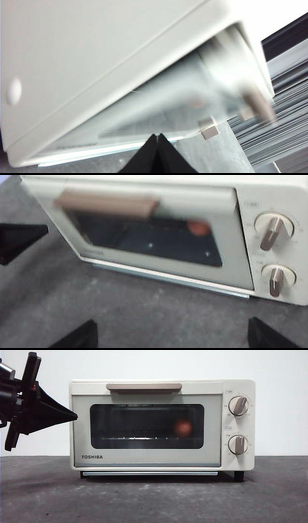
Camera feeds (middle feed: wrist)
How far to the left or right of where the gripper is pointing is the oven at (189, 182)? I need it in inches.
Estimate: 0.6 in to the right.
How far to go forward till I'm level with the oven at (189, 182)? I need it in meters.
Close to 0.222 m.
